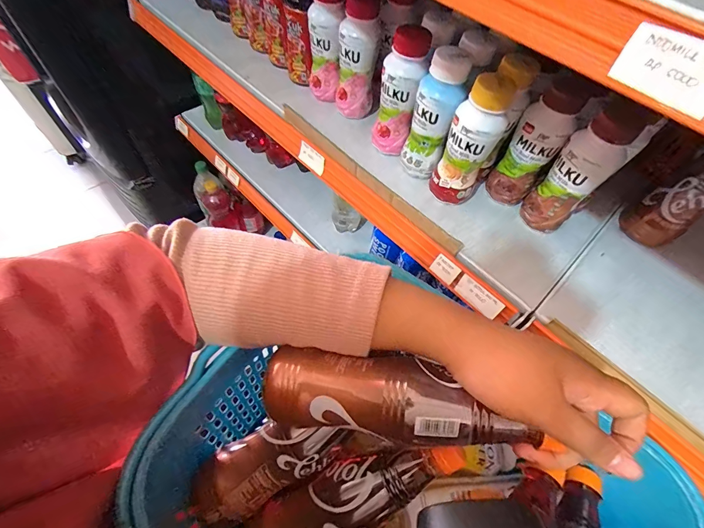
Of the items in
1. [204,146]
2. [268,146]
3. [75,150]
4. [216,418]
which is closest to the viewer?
[216,418]

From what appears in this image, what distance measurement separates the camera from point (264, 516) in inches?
11.33

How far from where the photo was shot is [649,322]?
14.03 inches

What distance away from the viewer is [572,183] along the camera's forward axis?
1.139 ft

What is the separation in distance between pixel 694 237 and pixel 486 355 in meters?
0.424

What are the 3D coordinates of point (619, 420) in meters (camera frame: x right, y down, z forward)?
(0.168, 0.098, 0.213)

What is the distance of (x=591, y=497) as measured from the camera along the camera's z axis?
1.016ft

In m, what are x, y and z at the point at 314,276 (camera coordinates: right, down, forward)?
(-0.026, 0.009, 0.232)

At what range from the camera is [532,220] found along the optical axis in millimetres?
404

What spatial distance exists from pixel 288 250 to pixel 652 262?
434 mm

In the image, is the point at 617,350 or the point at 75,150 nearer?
the point at 617,350

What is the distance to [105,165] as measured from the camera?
96.1 centimetres

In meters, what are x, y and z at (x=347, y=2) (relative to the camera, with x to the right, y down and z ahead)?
(-0.005, -0.309, 0.399)

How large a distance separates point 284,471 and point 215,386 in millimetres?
89

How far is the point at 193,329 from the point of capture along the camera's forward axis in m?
0.247

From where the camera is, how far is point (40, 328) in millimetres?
176

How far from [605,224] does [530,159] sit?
153 millimetres

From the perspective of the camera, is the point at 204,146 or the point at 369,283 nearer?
the point at 369,283

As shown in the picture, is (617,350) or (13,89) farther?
(13,89)

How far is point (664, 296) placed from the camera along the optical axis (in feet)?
1.234

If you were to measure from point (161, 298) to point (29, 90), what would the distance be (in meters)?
1.450

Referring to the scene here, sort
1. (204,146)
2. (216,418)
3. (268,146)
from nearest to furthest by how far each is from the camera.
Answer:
(216,418)
(268,146)
(204,146)

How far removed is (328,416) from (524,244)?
0.308m
